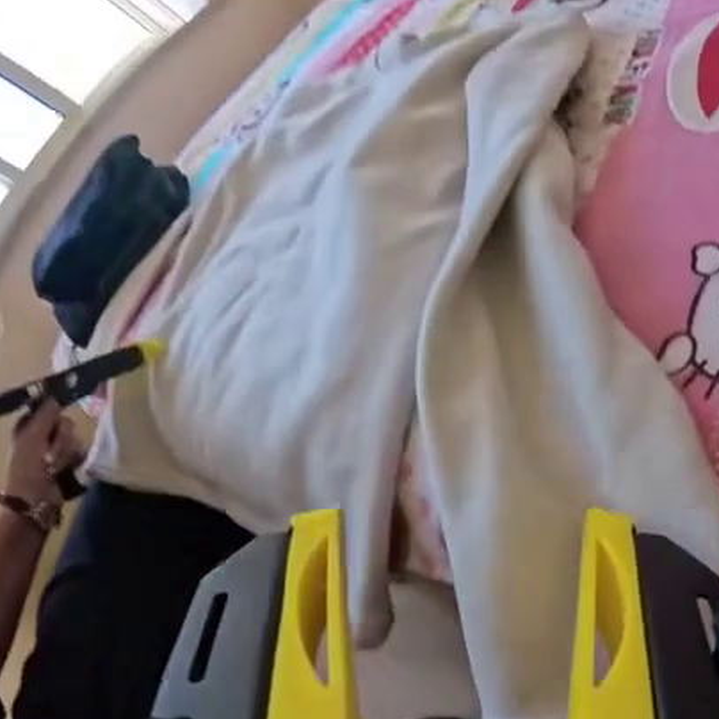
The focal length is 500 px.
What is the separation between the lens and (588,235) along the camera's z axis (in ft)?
0.779

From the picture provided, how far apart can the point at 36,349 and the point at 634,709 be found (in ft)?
5.414

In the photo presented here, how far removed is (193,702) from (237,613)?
0.020 meters

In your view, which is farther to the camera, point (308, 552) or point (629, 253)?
point (629, 253)

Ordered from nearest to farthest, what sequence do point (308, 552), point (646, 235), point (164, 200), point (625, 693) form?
1. point (625, 693)
2. point (308, 552)
3. point (646, 235)
4. point (164, 200)

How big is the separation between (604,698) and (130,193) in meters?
0.890

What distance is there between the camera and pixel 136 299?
0.710 meters

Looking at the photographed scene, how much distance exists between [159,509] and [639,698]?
19.28 inches

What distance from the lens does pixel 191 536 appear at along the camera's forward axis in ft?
1.463

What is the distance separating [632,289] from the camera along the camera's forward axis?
0.199 metres

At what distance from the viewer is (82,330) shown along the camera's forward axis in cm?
76.6

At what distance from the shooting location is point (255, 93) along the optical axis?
1.116 metres

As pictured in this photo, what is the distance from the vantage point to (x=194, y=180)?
38.51 inches

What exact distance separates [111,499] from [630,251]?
513mm

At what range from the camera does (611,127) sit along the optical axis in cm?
28.9

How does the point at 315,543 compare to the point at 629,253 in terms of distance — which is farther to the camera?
the point at 629,253

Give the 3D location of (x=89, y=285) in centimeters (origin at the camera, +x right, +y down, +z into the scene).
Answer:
(-40.6, -13.3, 72.9)

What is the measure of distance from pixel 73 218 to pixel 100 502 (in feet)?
1.617

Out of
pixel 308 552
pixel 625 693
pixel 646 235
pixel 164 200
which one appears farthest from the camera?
pixel 164 200

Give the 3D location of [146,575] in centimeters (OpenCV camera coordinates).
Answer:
(-20.3, 18.3, 41.3)

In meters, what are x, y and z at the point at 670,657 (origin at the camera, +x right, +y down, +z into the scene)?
(0.050, 0.045, 0.059)

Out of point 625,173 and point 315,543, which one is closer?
point 315,543

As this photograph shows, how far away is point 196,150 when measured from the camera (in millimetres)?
1136
